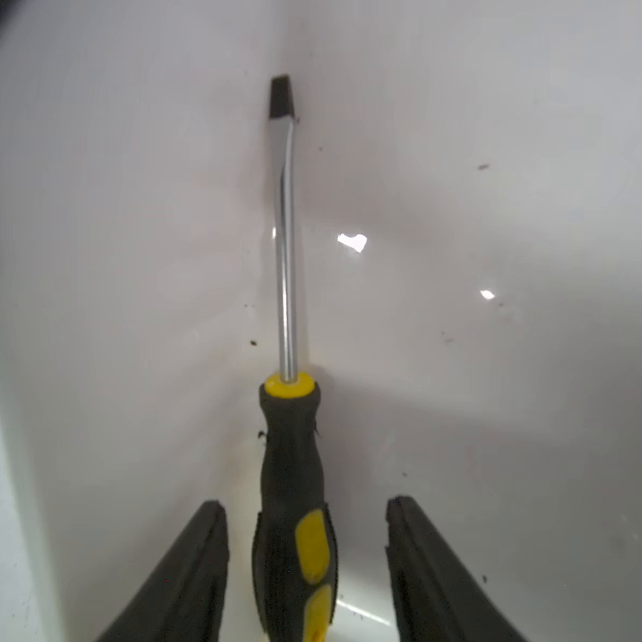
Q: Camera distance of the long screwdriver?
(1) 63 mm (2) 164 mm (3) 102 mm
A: (3) 102 mm
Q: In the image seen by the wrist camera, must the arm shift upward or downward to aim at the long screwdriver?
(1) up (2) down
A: (2) down
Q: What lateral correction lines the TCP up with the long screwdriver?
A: 3 mm left
